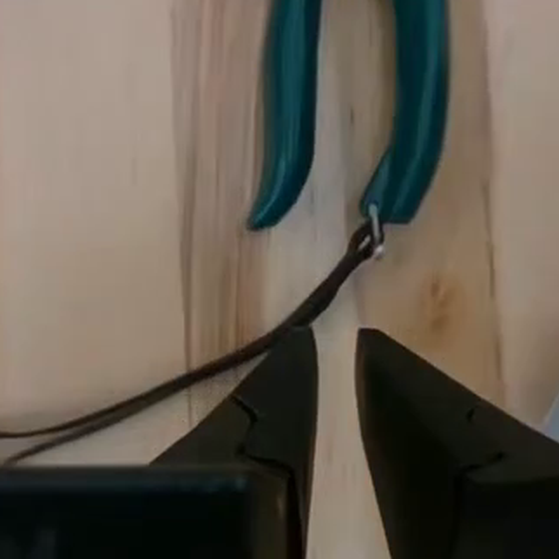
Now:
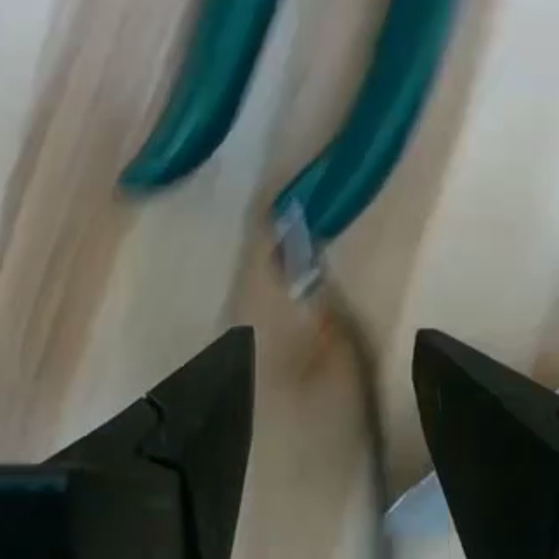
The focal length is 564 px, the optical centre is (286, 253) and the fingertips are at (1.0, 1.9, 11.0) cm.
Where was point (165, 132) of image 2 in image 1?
[266, 192]
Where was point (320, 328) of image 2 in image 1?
[431, 290]
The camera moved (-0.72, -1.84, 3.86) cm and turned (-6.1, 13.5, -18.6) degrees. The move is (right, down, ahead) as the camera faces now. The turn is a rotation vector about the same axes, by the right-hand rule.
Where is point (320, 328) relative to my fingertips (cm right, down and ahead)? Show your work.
In image 1: (431, 290)
Lens distortion: small
Without the rotation = (431, 290) rotated by (6.1, -13.5, 18.6) degrees = (288, 252)
Shift in y = 252 - 328 = -76 px
Pixels from centre = 252 - 253 = -1 px
Depth = (focal length * move down - pixels from centre * move ahead) / shift = (564 * (-1.84) - (-1) * 3.86) / (-76) = (-1037.76 - (-3.86)) / (-76) = -1033.9 / (-76) = 13.6 cm
Right of the camera = (x - centre x) * depth / focal length = (320 - 286) * 13.6 / 564 = 0.8 cm
Down from the camera = (y - centre y) * depth / focal length = (328 - 253) * 13.6 / 564 = 1.8 cm
From the fingertips = (right, down, depth) - fingertips = (0.8, 1.8, 13.6) - (1.0, 1.9, 11.0) = (-0.2, -0.1, 2.6) cm
Between the fingers? no
